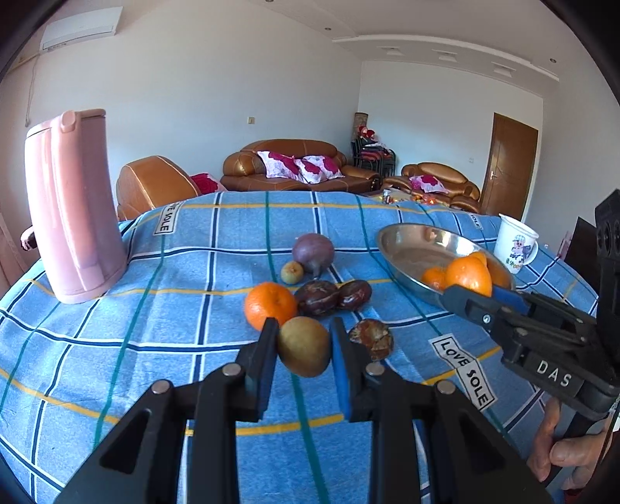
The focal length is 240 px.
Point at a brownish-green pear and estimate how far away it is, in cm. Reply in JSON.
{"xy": [304, 351], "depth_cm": 10.1}
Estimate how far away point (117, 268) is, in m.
0.251
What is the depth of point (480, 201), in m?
3.198
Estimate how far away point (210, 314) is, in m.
0.220
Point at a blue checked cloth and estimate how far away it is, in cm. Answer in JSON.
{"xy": [116, 368], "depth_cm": 14.3}
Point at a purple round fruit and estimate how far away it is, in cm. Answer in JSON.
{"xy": [313, 251], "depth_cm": 28.0}
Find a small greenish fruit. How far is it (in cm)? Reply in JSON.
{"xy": [291, 272], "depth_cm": 27.0}
